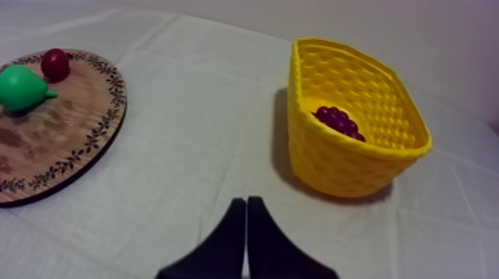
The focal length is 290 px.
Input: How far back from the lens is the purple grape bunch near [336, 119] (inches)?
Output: 13.9 in
